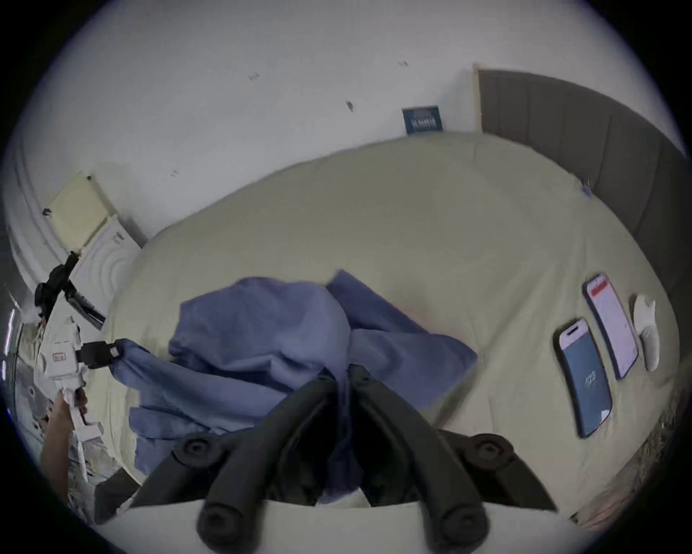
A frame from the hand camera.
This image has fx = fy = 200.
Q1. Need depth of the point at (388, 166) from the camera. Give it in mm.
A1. 520 mm.

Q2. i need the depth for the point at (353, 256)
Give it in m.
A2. 0.322 m.

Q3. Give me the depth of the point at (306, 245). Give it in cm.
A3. 37.4 cm.

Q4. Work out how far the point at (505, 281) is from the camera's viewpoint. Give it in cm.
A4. 22.0 cm.

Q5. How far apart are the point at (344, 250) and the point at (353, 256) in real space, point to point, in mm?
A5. 23 mm.

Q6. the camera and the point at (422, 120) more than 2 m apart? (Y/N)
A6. N.

